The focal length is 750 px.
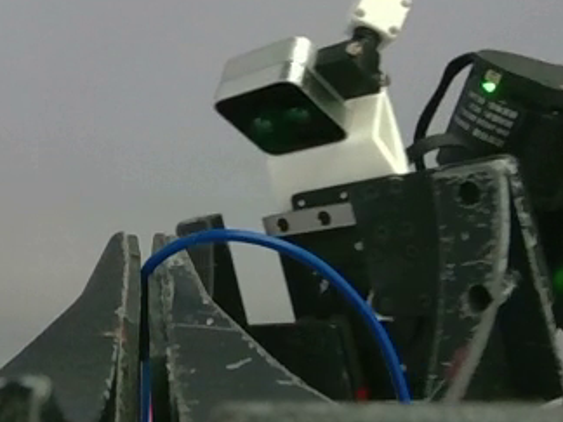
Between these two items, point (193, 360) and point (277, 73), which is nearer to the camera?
point (193, 360)

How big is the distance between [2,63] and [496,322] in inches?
23.88

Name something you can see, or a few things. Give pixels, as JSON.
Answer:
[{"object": "wire", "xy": [339, 282]}]

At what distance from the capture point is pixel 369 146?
289 mm

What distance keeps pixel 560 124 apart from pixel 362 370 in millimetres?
127

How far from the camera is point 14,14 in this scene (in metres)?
0.691

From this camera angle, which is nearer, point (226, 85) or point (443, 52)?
point (226, 85)

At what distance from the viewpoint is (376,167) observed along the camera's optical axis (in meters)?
0.292

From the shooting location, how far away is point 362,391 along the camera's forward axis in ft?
0.980

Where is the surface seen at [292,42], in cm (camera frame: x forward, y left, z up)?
(28.3, -0.4, 6.3)

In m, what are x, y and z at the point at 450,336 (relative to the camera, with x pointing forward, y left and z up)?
(0.238, -0.049, -0.037)

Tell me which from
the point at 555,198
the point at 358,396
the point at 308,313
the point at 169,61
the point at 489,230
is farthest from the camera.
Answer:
the point at 169,61

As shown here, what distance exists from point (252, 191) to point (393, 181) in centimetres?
53.6

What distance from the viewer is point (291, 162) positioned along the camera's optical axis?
0.305 metres

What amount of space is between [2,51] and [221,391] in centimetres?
71.0

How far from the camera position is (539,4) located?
2.323 ft

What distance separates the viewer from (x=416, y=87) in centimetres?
74.8

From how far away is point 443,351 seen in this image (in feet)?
0.775
